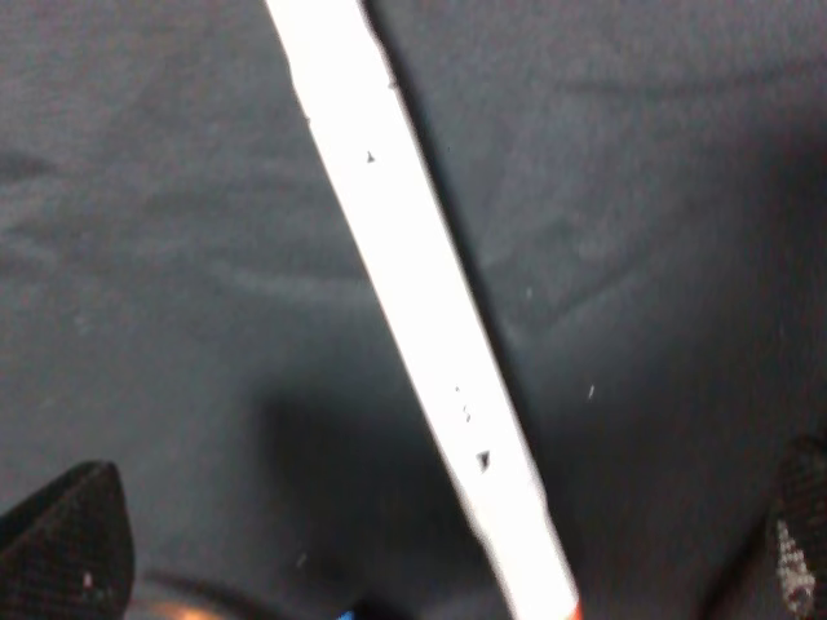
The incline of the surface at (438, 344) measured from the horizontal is 22 degrees.
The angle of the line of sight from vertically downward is 15 degrees.
